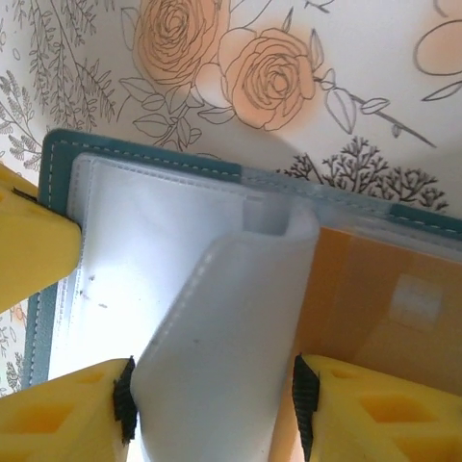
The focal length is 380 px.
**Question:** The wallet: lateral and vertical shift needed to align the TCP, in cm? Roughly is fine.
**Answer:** Right: 0 cm, then up: 3 cm.

